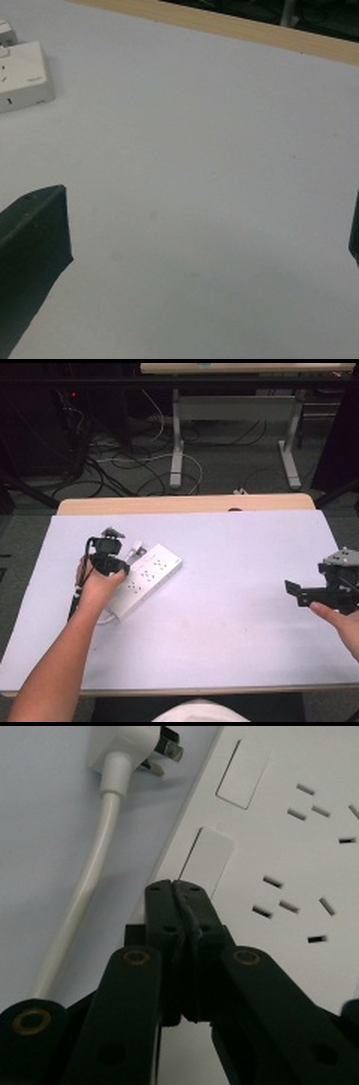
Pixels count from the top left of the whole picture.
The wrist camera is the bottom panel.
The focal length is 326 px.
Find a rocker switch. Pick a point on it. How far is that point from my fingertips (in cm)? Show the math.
Where the fingertips would meet: pixel (178, 911), depth ≈ 11.2 cm
Rocker switch: pixel (210, 859), depth ≈ 12.0 cm
Forward = object depth − fingertip depth = 12.0 − 11.2 = 0.8 cm
Right of the fingertips ≈ 1.2 cm
Down from the fingertips ≈ -1.9 cm
Distance = √(forward² + right² + down²) = √(0.8² + 1.2² + (-1.9)²) = 2.4 cm
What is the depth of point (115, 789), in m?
0.123
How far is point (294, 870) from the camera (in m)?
0.125
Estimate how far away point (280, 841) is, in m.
0.126
